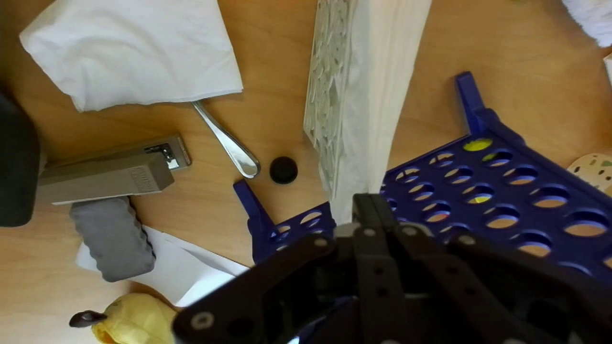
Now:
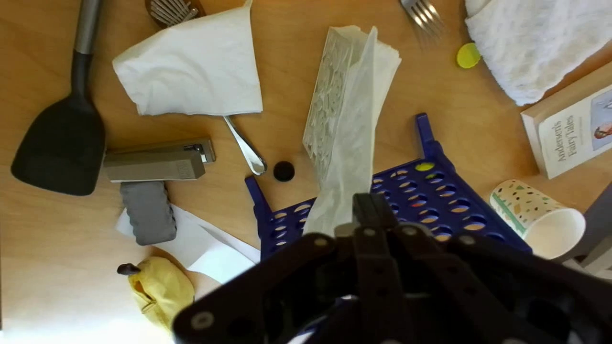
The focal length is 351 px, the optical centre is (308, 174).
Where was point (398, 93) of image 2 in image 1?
[429, 47]
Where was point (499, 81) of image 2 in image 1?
[574, 14]
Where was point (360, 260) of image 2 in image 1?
on the gripper
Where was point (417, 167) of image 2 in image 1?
[466, 147]
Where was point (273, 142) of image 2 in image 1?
[265, 132]
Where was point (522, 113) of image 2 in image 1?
[605, 59]
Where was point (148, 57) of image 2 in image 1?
[68, 23]
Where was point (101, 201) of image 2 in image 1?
[54, 230]
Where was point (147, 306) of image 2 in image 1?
out of view
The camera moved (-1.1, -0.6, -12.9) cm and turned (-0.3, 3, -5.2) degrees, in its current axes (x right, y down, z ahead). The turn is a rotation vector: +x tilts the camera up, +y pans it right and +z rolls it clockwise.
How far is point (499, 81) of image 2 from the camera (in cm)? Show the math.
In image 1: (574, 14)
Lens distortion: small
Without the rotation = (574, 14) rotated by (0.3, -3, 5.2) degrees = (559, 41)
Parallax in x = 559 - 499 = 60 px
Pixels from centre = 559 - 308 = 251 px
Depth = (focal length × move right - pixels from centre × move ahead) / parallax = (351 × (-1.1) - 251 × (-12.9)) / 60 = (-386.1 - (-3237.9)) / 60 = 2851.8 / 60 = 47.5 cm
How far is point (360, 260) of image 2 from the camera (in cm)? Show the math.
In image 1: it moves with the camera, so can't triangulate
Depth by eye ≈ 10.3 cm
